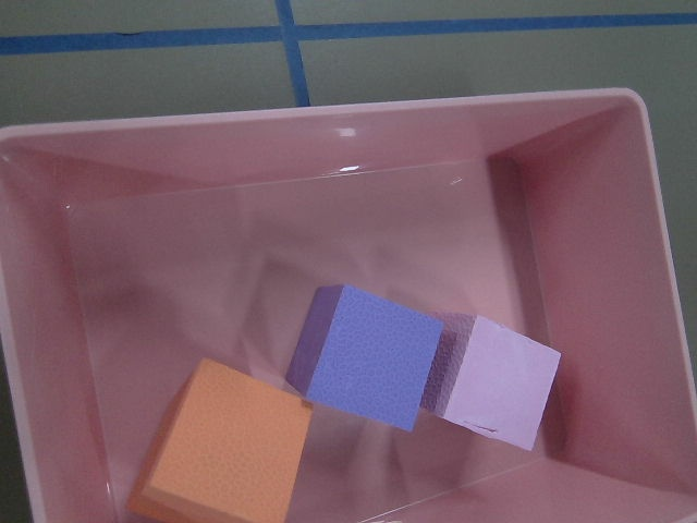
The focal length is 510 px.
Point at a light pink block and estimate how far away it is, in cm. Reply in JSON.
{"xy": [492, 375], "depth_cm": 29.1}
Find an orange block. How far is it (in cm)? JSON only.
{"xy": [223, 458], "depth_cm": 23.1}
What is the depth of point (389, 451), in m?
0.328
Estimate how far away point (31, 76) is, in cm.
27.7
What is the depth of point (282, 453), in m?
0.242
